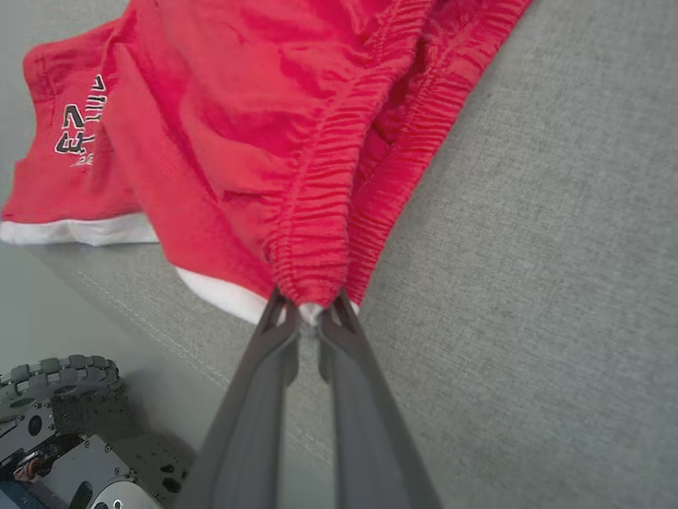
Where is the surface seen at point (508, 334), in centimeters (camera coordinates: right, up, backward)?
(5.4, -2.5, -11.8)

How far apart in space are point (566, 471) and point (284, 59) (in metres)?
0.17

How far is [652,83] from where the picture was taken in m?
0.12

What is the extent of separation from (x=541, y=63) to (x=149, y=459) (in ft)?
1.69

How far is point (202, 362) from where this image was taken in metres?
0.16

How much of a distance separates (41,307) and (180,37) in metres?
0.71

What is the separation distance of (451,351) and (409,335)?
0.047 feet

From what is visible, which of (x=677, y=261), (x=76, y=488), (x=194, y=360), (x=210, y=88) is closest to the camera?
(x=677, y=261)

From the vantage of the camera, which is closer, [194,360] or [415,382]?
[415,382]

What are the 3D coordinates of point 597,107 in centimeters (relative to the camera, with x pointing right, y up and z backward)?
(8.4, 4.8, -12.1)

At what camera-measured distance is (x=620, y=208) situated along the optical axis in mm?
114

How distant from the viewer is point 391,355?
129 millimetres

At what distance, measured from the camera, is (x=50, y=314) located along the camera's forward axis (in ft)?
1.95

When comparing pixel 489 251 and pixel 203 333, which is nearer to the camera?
pixel 489 251

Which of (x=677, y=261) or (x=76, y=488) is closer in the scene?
(x=677, y=261)

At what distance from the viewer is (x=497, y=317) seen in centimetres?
11.9

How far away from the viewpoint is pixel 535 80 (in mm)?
127

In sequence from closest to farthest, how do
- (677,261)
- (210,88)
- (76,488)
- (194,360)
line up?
1. (677,261)
2. (210,88)
3. (194,360)
4. (76,488)

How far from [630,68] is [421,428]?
0.455 ft

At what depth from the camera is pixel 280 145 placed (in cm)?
12.8

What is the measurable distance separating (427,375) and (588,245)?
64mm

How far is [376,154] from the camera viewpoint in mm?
130

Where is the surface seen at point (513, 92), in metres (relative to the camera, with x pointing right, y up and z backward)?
(0.060, 0.056, -0.128)
